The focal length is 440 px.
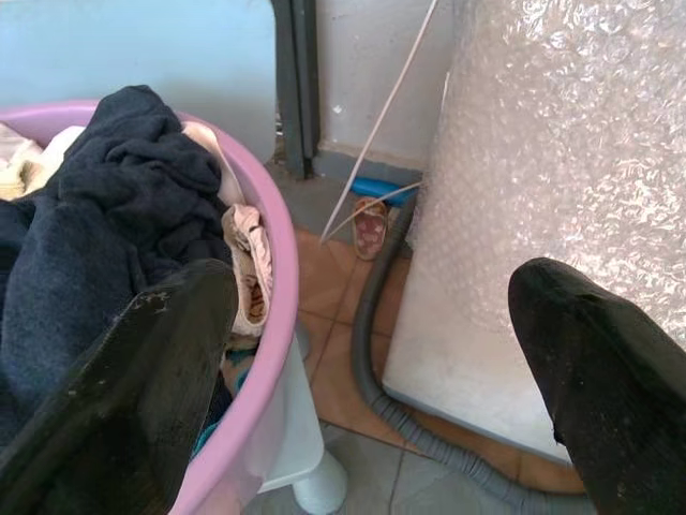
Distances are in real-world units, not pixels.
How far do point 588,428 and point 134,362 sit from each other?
0.073 m

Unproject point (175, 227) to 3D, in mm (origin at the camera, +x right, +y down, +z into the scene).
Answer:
(-104, -18, 259)

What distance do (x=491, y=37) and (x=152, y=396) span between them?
0.237 metres

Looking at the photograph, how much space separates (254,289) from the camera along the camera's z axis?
0.882ft

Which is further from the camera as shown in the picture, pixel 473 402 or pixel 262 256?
pixel 473 402

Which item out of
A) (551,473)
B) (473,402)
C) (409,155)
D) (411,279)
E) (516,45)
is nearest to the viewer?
(516,45)

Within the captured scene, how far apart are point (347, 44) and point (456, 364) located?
65.1cm

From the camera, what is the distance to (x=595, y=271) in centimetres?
25.7

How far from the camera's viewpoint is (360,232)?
0.963 m

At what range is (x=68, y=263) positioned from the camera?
0.171 m

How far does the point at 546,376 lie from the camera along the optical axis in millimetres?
87

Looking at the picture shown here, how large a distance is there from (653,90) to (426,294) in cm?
29.0

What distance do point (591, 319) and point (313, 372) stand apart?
2.678ft

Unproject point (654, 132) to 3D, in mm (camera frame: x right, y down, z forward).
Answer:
(142, -59, 202)

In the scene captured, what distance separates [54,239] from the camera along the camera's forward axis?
0.575 feet

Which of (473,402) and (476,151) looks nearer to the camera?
(476,151)

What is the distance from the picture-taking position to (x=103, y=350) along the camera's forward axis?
2.51 inches

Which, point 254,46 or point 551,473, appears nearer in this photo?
point 254,46

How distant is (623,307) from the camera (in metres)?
0.073

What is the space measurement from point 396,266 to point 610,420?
879 millimetres

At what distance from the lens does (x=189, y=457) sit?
0.079 metres

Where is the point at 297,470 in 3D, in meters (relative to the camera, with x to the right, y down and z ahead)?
(-0.057, 0.231, 0.470)

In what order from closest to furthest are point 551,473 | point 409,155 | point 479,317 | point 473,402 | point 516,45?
1. point 516,45
2. point 479,317
3. point 473,402
4. point 551,473
5. point 409,155
